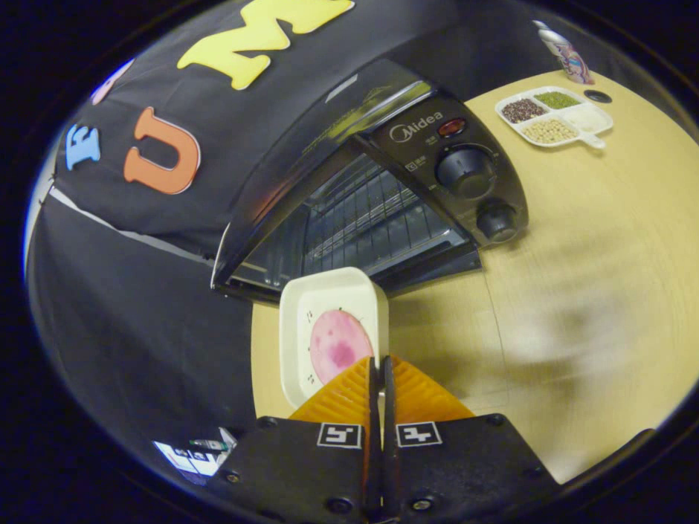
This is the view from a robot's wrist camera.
Depth-wise, how much farther is point column 184, row 196 than point column 427, row 155?
1: 40.8 cm
2: 11.8 cm
3: 21.9 cm
4: 76.0 cm
1
Now determine: point column 294, row 329 or the dish at column 334, row 319, which is farther from the camera?
1: the dish at column 334, row 319
2: point column 294, row 329
2
Work out how far point column 497, row 117 is from point column 452, row 98.
1: 21.5 cm
2: 31.2 cm
3: 45.3 cm
4: 65.8 cm
2
Less than 20 cm between the lens and point column 311, row 410?
1: Yes
2: No
1
Can you see whether point column 452, row 98 or point column 249, row 365 is farther from the camera?
1: point column 452, row 98
2: point column 249, row 365
2
What distance separates point column 497, row 117 from the camera?
1: 45.9 cm
2: 26.2 cm
2
